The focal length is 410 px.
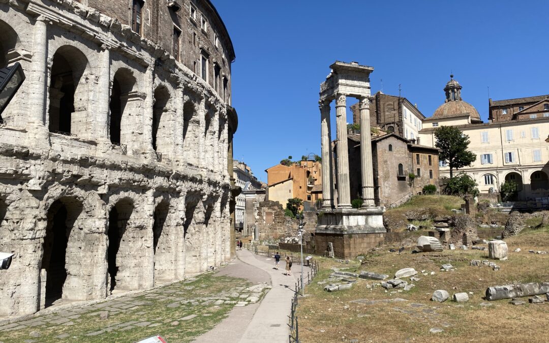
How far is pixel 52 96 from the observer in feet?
66.1

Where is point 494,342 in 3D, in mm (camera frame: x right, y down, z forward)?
(5344, 4142, 9898)

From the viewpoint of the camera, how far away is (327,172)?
112ft

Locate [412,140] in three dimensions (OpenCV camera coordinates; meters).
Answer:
(22.68, -5.11, 67.31)

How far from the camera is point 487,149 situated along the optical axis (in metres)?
65.0

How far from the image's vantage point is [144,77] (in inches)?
797

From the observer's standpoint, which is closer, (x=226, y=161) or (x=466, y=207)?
(x=226, y=161)

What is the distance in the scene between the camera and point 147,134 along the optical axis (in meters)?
20.1

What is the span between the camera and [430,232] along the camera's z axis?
30688 mm

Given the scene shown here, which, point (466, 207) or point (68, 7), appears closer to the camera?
point (68, 7)

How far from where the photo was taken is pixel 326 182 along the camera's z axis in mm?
34156

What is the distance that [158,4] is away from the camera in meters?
22.2

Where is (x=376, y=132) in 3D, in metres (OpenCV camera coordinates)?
(15.69, -5.95, 62.84)

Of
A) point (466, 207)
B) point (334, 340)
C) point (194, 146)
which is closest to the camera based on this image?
point (334, 340)

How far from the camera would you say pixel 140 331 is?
1189 cm

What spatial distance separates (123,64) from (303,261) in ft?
59.5

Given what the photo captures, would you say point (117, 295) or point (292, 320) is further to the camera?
point (117, 295)

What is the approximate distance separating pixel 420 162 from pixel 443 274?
45064 mm

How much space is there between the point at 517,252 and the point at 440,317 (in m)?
12.1

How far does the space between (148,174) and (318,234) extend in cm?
1641

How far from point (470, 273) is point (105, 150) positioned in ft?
53.0

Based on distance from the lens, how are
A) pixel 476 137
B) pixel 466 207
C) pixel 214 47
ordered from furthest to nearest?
pixel 476 137, pixel 466 207, pixel 214 47

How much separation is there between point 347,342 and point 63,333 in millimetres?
8183
